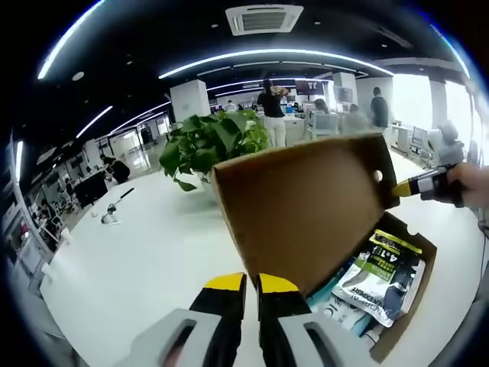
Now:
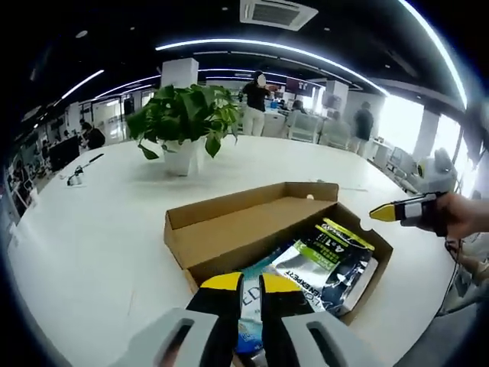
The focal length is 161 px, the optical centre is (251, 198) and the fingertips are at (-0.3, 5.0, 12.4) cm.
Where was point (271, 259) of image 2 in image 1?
[337, 279]
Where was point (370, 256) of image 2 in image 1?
[419, 259]
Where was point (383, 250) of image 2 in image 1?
[429, 251]
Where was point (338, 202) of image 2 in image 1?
[386, 212]
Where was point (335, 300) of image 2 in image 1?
[394, 307]
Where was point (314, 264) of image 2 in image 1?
[375, 277]
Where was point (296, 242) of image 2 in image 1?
[355, 259]
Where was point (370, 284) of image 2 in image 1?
[420, 285]
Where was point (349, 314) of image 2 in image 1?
[405, 317]
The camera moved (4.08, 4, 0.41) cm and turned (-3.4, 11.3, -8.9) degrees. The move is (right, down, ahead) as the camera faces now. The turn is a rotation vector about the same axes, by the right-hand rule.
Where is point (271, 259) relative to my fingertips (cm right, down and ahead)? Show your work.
Same point in image 1: (337, 279)
Lens distortion: too large to triangulate
Estimated depth ≈ 22.4 cm
Right of the camera ≈ 2.9 cm
Down from the camera ≈ 8.9 cm
Offset = (right, down, depth) - fingertips = (2.9, 8.9, 22.4) - (-0.3, 5.0, 12.4) = (3.2, 3.9, 10.0) cm
If I closed now, would that point be between the fingertips? no
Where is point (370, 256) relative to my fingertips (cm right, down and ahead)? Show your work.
Same point in image 1: (419, 259)
Lens distortion: too large to triangulate
Estimated depth ≈ 19.7 cm
Right of the camera ≈ 19.4 cm
Down from the camera ≈ 9.4 cm
Offset = (right, down, depth) - fingertips = (19.4, 9.4, 19.7) - (-0.3, 5.0, 12.4) = (19.7, 4.4, 7.3) cm
If I closed now, would that point be between the fingertips? no
